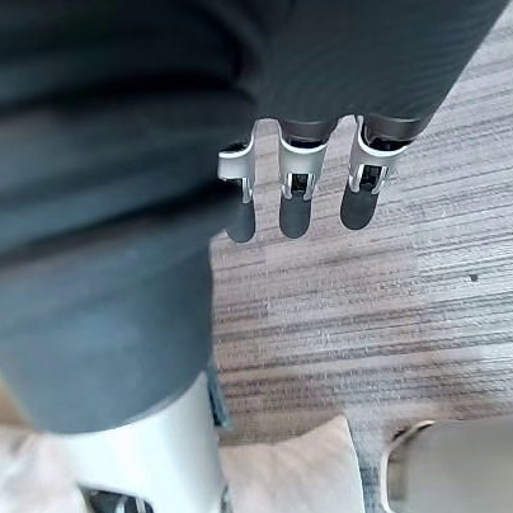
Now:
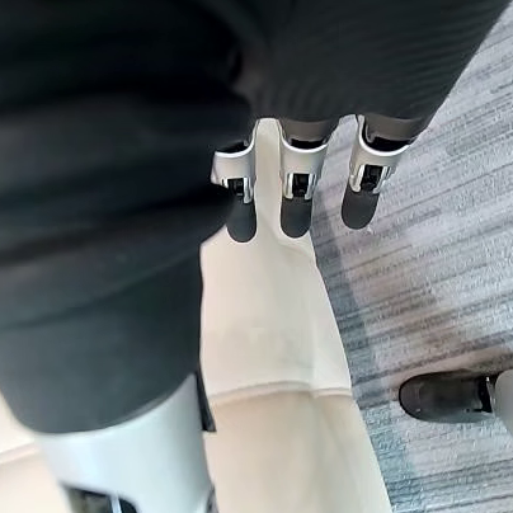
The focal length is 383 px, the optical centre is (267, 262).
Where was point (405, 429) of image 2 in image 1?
hidden
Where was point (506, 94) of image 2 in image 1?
hidden
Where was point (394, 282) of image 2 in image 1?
[238, 291]
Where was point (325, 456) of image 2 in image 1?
hidden
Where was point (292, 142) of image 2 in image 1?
on the gripper
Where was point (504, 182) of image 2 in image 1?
hidden
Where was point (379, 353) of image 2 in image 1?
hidden
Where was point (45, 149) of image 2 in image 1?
on the gripper
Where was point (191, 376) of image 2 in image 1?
on the gripper
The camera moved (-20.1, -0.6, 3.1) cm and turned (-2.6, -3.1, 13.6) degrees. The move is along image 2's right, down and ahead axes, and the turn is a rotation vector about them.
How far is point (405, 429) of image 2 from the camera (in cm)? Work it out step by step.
In image 1: hidden, so can't triangulate
Depth by eye ≈ 54.7 cm
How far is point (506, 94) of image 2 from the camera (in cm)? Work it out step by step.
In image 1: hidden, so can't triangulate
Depth by eye ≈ 59.1 cm
